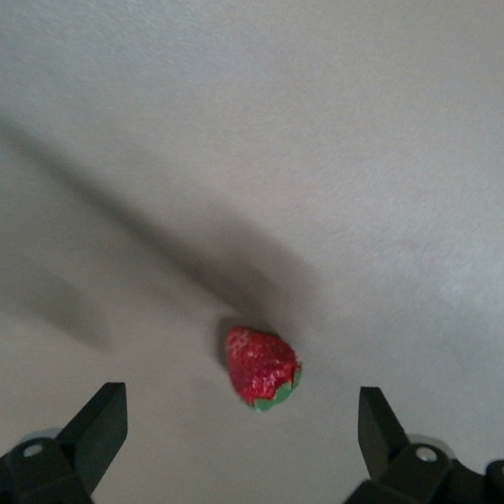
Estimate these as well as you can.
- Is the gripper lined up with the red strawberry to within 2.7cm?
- yep
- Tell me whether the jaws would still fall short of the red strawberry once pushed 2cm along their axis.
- nope
